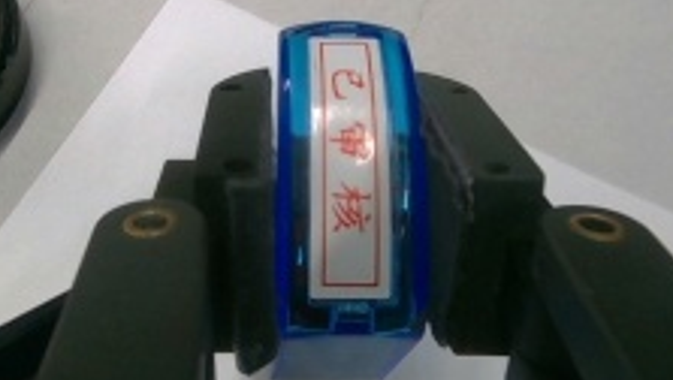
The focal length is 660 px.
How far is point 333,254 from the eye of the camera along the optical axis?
88mm

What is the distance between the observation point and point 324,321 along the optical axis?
9.2cm

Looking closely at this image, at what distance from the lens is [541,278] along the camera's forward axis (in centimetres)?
8.0

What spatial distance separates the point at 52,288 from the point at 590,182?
12.6 centimetres

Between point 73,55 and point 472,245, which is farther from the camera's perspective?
point 73,55

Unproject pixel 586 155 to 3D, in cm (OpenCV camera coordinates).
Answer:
(6.1, -0.9, 16.5)

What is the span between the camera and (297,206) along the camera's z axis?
8.8 centimetres

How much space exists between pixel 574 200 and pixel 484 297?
80mm

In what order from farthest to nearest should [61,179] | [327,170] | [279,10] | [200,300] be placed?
[279,10] > [61,179] > [327,170] > [200,300]

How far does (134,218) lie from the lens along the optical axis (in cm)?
7.8

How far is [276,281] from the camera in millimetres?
88

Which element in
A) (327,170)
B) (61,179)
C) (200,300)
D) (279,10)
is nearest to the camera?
(200,300)

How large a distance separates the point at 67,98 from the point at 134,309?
0.338ft

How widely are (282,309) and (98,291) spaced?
3.1cm

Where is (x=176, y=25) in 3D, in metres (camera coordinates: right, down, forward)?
(-0.041, -0.041, 0.163)

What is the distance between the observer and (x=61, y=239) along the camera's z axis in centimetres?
13.8

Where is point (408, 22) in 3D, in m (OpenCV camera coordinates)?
(0.019, -0.044, 0.173)

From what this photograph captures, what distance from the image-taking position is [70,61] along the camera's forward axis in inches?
6.10

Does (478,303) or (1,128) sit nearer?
(478,303)

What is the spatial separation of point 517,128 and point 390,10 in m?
0.04

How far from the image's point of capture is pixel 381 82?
0.09 metres

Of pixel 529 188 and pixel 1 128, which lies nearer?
pixel 529 188

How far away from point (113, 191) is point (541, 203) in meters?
0.10
